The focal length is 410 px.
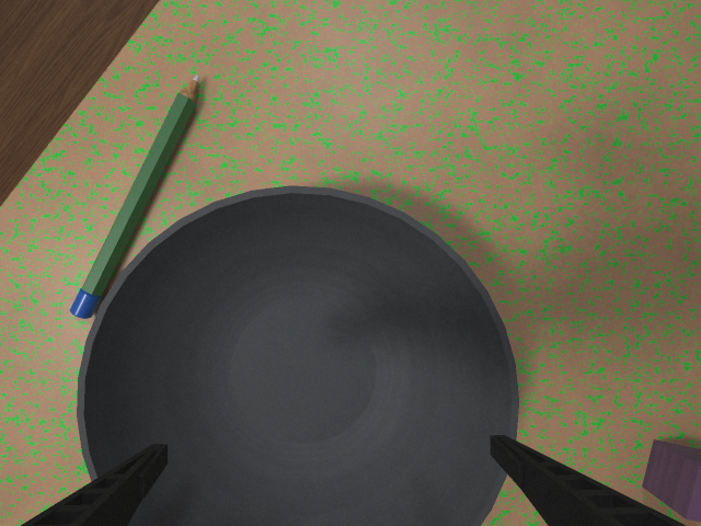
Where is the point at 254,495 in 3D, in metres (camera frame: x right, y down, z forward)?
(-0.050, 0.119, 0.206)

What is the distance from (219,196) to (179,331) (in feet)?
0.241

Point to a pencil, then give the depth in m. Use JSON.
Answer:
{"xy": [135, 202], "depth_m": 0.203}

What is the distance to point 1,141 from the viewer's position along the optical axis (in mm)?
983

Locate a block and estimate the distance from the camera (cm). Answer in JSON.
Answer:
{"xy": [697, 484], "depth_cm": 21.3}

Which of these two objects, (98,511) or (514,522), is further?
(514,522)

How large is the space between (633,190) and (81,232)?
0.299 m

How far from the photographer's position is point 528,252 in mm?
230

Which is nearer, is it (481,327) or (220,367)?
(481,327)

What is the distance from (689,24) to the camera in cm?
23.2

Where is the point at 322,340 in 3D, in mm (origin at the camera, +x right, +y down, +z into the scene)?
(-16, 42, 219)

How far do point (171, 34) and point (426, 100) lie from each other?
140 mm

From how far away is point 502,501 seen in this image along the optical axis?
0.235 metres

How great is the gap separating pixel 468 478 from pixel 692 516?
0.395ft

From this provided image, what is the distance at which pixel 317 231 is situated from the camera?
193 mm

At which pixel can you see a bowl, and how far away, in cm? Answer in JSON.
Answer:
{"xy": [301, 368], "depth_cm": 21.9}

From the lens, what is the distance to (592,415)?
23.7cm

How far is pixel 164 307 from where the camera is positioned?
188 millimetres

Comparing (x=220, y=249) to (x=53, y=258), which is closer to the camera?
(x=220, y=249)

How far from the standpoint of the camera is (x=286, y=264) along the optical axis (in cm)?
20.8
